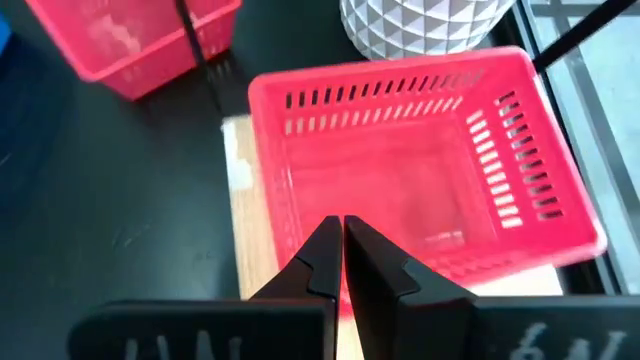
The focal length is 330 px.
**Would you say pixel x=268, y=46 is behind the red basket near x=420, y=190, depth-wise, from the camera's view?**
Yep

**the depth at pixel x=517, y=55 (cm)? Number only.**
17.9

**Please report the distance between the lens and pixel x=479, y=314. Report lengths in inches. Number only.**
1.4

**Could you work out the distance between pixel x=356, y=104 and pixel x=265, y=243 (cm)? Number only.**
9.7

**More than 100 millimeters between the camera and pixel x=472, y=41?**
Yep

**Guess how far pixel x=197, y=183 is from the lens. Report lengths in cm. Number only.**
23.6

